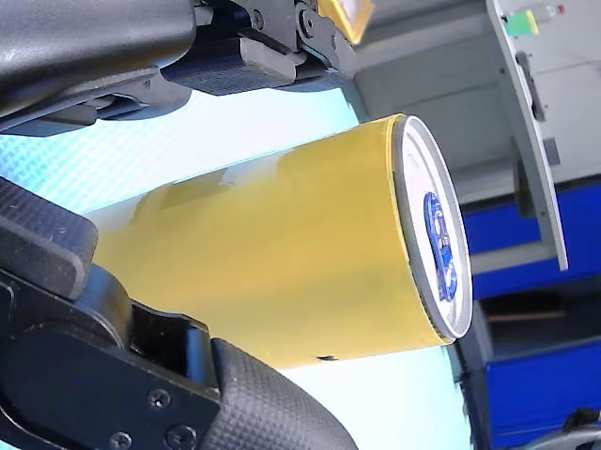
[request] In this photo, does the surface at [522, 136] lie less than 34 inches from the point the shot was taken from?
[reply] Nope.
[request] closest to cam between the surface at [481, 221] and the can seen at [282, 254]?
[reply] The can seen at [282, 254].
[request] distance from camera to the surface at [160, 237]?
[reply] ~151 millimetres.
